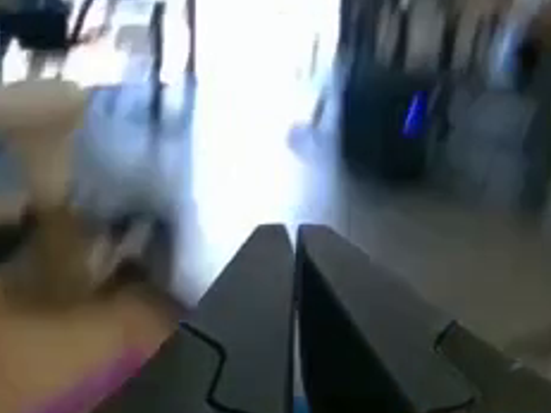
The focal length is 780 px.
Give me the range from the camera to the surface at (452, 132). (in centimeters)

386.4 centimeters

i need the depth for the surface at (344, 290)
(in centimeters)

8.5 centimeters

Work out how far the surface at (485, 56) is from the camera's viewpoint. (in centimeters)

348.9 centimeters

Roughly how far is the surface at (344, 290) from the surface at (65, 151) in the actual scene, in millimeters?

541 millimeters

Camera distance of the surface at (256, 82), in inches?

176.1 inches

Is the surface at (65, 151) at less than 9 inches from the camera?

No

